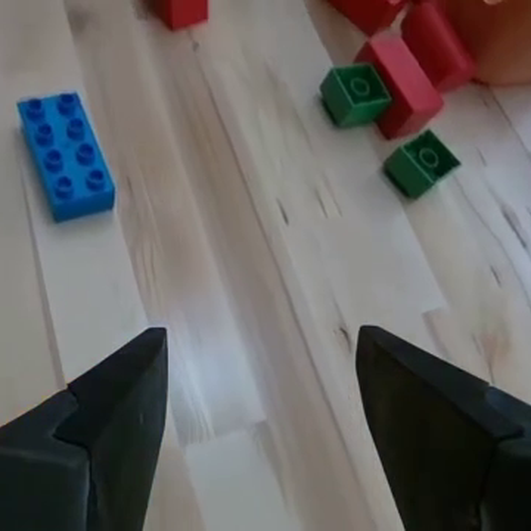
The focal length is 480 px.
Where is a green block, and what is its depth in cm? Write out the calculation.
Location: (356, 96)
Edges: (340, 66), (368, 123)
Size in pixels = sqrt((368 - 340)^2 + (123 - 66)^2) = 64 px
True size ≈ 4.1 cm
Depth = focal length * true size / size in pixels = 480 * 4.1 / 64 = 30.7 cm
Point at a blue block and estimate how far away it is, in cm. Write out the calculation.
Location: (56, 127)
Edges: (47, 98), (88, 214)
Size in pixels = sqrt((88 - 47)^2 + (214 - 98)^2) = 123 px
True size ≈ 6.6 cm
Depth = focal length * true size / size in pixels = 480 * 6.6 / 123 = 25.8 cm
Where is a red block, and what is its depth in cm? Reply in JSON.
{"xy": [385, 52], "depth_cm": 31.1}
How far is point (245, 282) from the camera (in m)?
0.258
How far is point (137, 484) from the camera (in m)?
0.084
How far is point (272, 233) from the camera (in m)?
0.273
